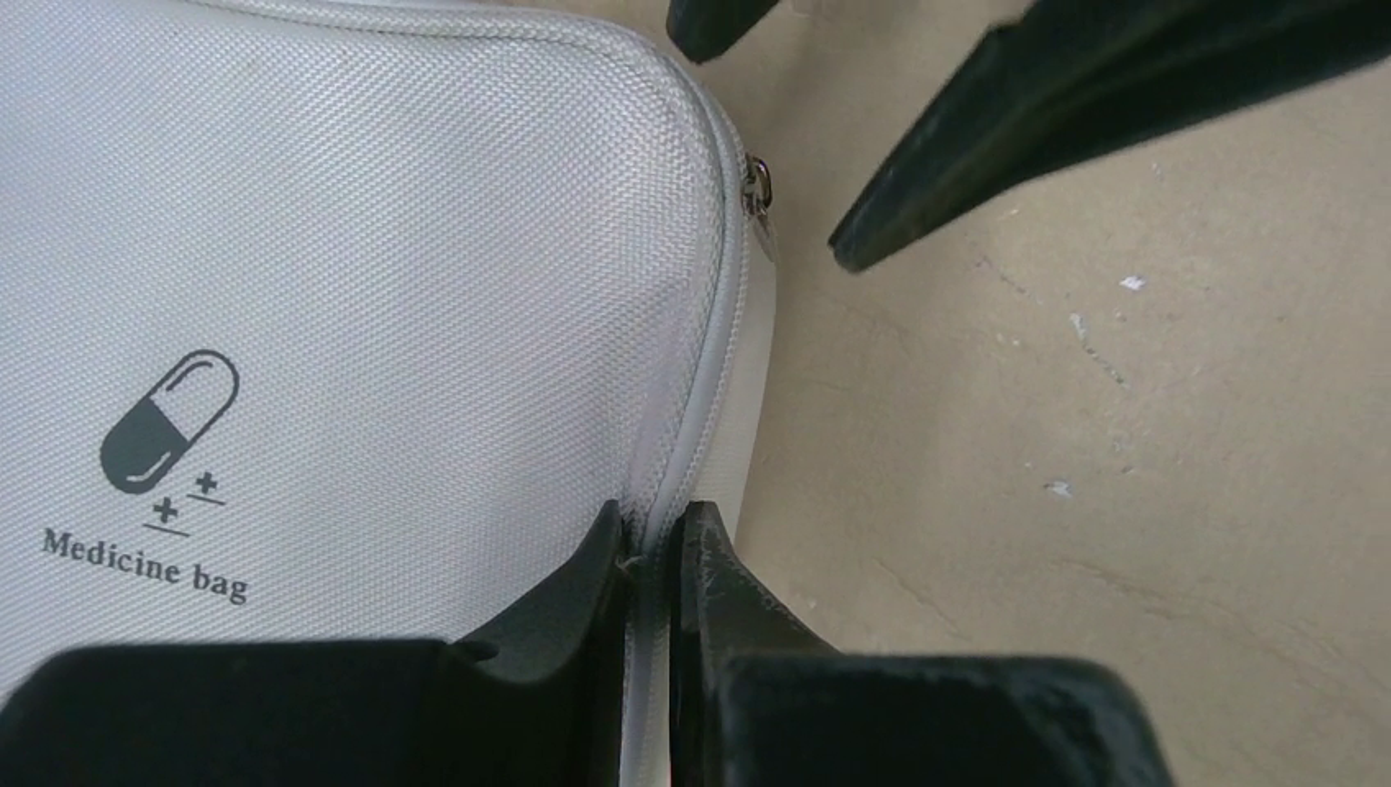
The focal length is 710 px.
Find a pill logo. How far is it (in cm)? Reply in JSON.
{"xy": [191, 397], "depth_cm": 16.2}
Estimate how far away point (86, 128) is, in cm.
16.3
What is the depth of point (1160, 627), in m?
0.228
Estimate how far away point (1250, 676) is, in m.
0.224
